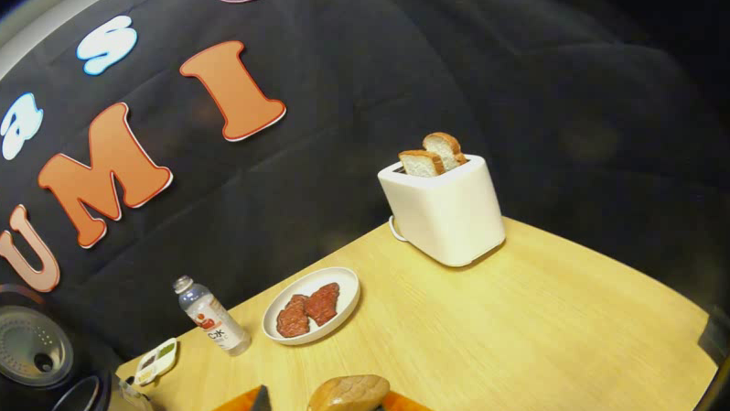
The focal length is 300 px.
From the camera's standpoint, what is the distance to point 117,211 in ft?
1.666

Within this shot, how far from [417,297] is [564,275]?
0.216m

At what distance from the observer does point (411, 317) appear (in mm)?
364

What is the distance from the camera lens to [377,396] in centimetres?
9.5

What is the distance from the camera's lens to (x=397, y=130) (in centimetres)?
68.5

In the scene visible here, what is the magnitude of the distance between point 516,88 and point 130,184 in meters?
0.913

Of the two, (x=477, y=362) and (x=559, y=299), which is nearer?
(x=477, y=362)

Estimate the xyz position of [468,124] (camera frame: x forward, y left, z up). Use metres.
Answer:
(0.737, -0.283, 0.253)

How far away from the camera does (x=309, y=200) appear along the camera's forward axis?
25.98 inches

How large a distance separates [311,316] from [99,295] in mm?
634

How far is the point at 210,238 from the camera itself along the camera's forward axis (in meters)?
0.604

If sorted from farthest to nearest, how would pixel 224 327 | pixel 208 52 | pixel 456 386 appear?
pixel 208 52 → pixel 224 327 → pixel 456 386

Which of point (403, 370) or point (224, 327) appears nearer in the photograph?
point (403, 370)

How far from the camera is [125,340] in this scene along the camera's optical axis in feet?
1.847

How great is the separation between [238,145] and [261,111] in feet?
0.324

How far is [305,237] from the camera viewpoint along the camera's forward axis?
0.674 metres

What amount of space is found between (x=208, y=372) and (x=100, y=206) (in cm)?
50.8

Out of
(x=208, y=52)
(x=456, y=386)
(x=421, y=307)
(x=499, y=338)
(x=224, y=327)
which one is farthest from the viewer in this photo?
(x=208, y=52)

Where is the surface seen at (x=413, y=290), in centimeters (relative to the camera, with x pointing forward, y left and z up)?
(42.2, -7.5, -14.1)

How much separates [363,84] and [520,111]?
14.68 inches

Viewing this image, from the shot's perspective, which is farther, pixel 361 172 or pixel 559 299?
pixel 361 172

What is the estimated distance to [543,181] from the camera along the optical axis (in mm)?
646

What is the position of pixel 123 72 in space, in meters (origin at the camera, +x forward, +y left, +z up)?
(0.450, 0.526, 0.404)
